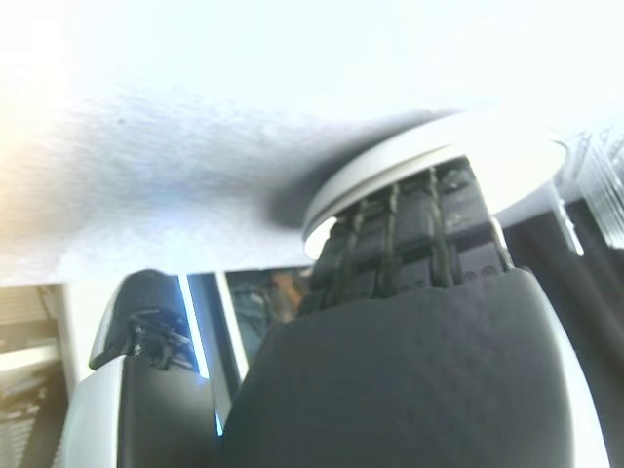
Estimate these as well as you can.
Q: how far is it the point at (x=210, y=315) to the point at (x=8, y=151)
Answer in centimeters. Roughly is fine. Reply in plain English.
A: Best guess: 58cm.
Q: Camera distance of the point at (x=507, y=40)? Answer in centimeters. Roughly is fine. Reply in plain English.
A: Maybe 16cm.
Q: How far away from the viewer does the point at (x=340, y=141) sit? Answer in centimeters. Roughly is fine. Reply in plain English.
A: About 19cm from the camera.
Q: how far away is the point at (x=229, y=181) from the camera in this shot
Answer in centimeters. Roughly is fine. Reply in plain English.
A: It's roughly 19cm from the lens.
Q: how far past the point at (x=8, y=151) is the point at (x=550, y=31), depth-wise
Answer in centimeters. Roughly is fine. Reply in plain English.
A: My estimate is 4cm.
